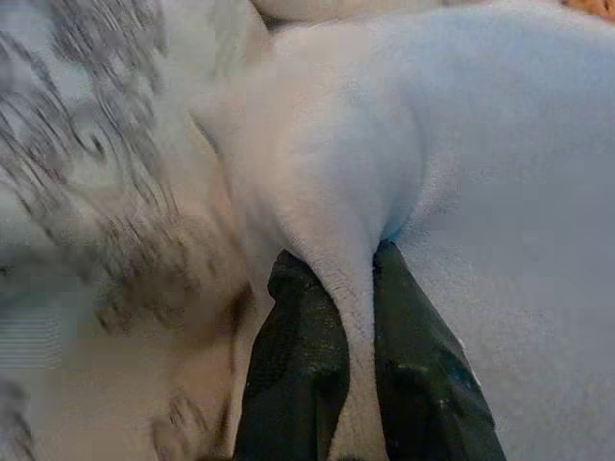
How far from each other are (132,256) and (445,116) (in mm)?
140

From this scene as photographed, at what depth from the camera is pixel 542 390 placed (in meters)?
0.084

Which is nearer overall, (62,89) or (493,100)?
(493,100)

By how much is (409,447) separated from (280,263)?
0.123ft

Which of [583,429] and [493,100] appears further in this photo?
[493,100]

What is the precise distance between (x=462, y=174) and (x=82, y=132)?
0.538ft

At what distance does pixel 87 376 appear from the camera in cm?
14.5

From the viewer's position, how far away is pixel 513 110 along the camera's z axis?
0.112 m

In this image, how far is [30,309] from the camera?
0.128m

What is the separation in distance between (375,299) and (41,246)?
122 millimetres

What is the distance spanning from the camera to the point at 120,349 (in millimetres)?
160

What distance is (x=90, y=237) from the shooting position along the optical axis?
0.154m

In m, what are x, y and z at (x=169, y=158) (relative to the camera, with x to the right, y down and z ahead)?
(-0.087, -0.046, 0.242)

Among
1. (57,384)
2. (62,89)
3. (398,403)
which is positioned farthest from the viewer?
(62,89)

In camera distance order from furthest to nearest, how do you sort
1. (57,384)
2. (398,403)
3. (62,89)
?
(62,89) > (57,384) > (398,403)

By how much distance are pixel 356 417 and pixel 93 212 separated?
0.141m

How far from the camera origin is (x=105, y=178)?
0.178 meters

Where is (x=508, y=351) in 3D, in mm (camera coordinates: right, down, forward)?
(45, 26, 89)

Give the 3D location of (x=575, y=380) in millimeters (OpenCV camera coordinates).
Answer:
(57, 32, 85)

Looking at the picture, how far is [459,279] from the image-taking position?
0.100 m

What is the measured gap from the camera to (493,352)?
0.088 m

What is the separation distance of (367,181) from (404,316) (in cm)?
3.0

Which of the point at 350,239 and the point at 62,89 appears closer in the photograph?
the point at 350,239
